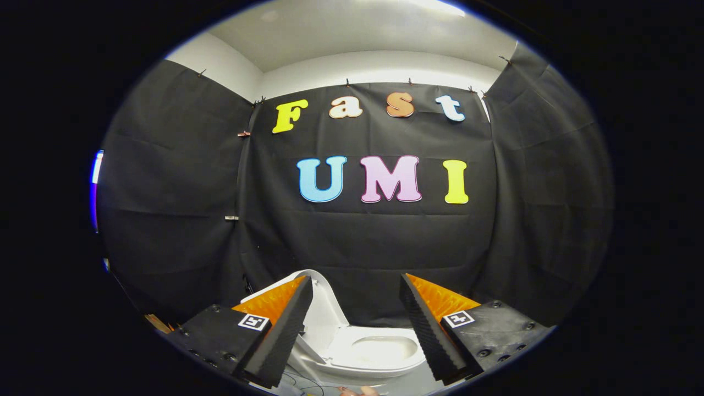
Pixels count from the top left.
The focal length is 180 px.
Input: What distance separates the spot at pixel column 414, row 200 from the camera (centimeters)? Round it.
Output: 96
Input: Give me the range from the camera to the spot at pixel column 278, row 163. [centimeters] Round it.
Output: 115
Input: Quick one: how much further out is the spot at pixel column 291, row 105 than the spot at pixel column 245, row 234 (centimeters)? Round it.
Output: 21
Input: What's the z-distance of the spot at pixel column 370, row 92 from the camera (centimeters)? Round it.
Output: 115
